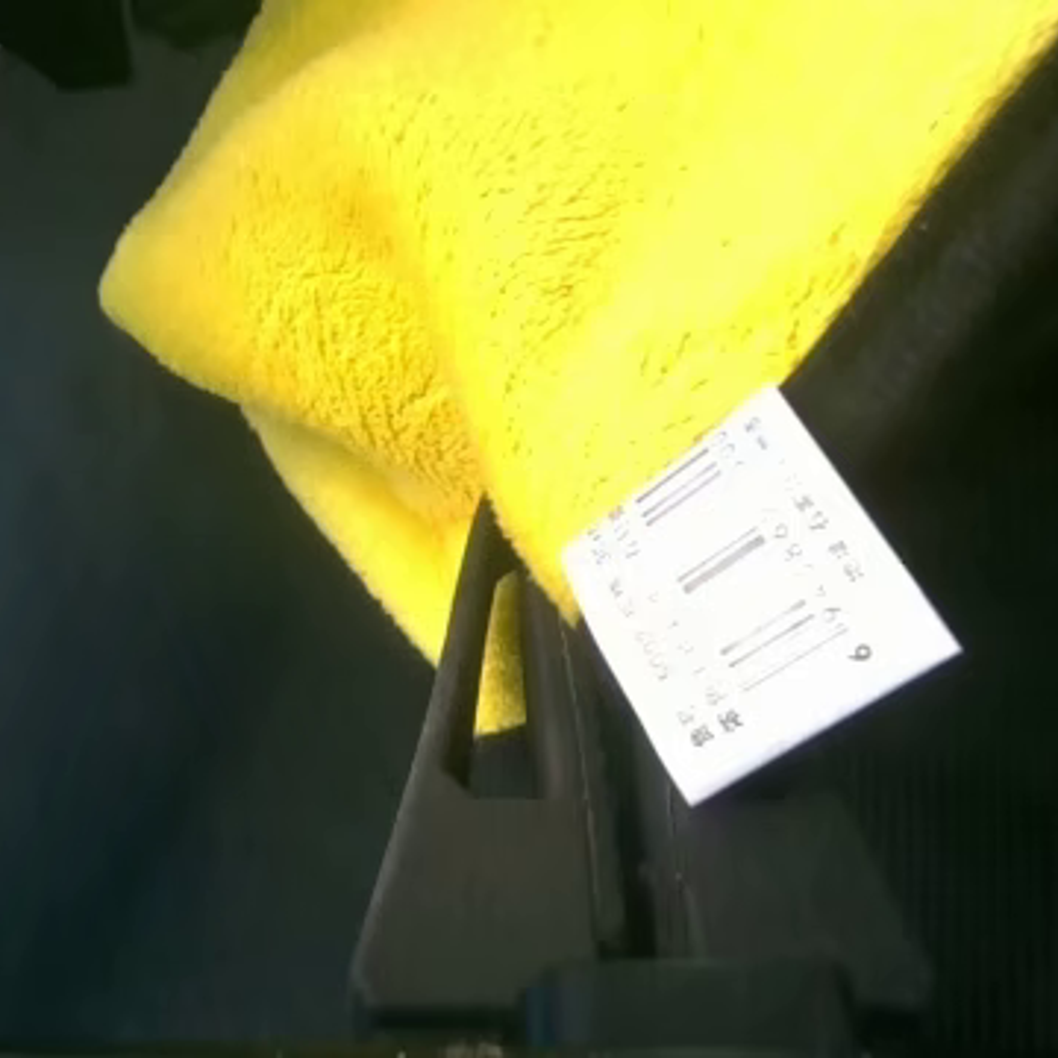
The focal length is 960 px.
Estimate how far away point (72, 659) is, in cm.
23.1
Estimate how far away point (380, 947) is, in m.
0.07
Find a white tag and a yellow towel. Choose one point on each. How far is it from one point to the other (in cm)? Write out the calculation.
White tag: at (765, 621), depth ≈ 8.0 cm
Yellow towel: at (521, 218), depth ≈ 12.4 cm
Gap across the image ≈ 5.2 cm
Depth gap = 12.4 − 8.0 = 4.4 cm
Straight-line distance = √(gap across the image² + depth gap²) = √(5.2² + 4.4²) = 6.8 cm
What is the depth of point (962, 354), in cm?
9.1
